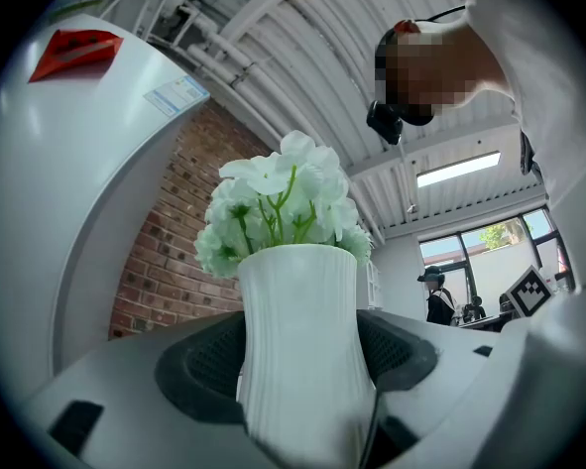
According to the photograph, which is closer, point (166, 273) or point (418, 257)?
point (166, 273)

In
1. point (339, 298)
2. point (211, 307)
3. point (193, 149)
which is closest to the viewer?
point (339, 298)

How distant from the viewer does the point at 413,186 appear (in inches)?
75.89

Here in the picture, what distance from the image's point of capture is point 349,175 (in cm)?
181.9

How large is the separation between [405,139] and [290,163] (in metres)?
2.17

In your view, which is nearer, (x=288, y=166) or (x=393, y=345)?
(x=393, y=345)

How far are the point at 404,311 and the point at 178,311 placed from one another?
3.15m

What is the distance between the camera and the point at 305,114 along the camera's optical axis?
4.381 ft

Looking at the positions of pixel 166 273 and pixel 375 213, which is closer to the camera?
pixel 166 273

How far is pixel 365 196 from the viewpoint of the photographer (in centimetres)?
229.9

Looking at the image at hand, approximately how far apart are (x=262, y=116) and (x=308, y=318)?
1.46 metres

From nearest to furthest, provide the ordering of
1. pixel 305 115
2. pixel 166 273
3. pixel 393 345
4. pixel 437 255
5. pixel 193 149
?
1. pixel 393 345
2. pixel 166 273
3. pixel 193 149
4. pixel 305 115
5. pixel 437 255

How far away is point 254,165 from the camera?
0.08 meters

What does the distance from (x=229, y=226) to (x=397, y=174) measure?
2.48m

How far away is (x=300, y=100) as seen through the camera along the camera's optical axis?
121.3 centimetres

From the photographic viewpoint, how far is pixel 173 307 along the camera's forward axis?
53.4cm

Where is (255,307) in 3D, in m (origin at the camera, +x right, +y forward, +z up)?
(-0.018, 0.066, -0.035)

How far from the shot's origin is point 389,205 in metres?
2.42

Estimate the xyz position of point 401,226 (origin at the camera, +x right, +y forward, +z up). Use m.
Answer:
(2.348, 2.810, 0.185)

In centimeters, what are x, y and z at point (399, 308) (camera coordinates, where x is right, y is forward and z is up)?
(193.4, 219.1, -136.1)

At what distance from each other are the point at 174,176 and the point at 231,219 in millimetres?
894

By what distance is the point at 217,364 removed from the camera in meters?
0.05

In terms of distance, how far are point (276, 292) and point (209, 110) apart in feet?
4.76
